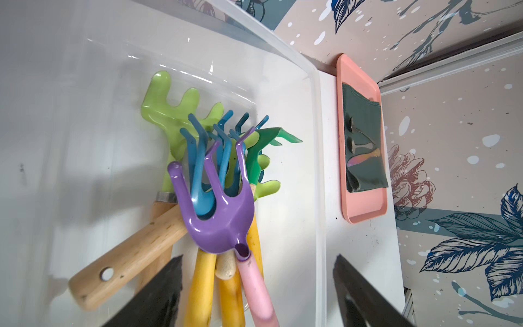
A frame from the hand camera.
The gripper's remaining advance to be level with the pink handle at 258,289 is 4.2 centimeters.
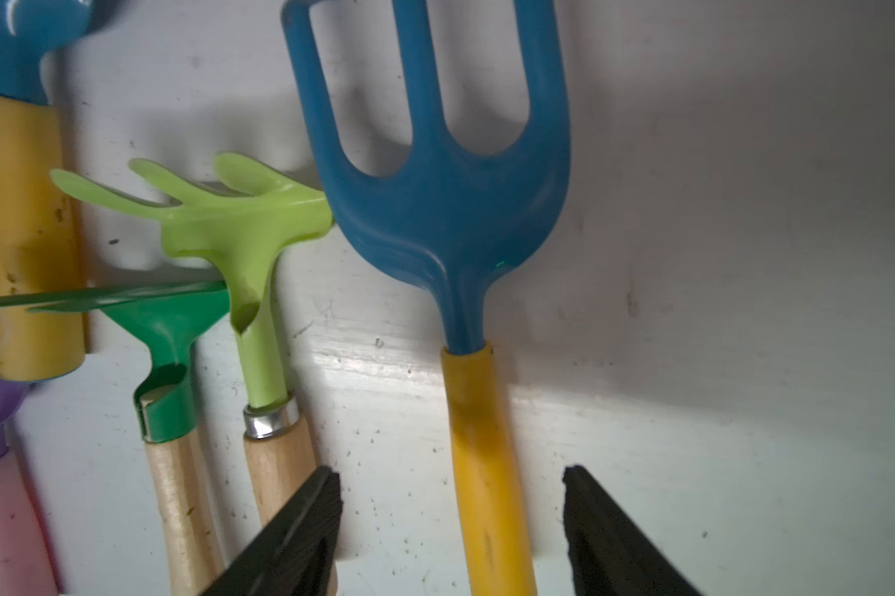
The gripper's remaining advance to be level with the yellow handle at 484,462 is 1.5 centimeters.
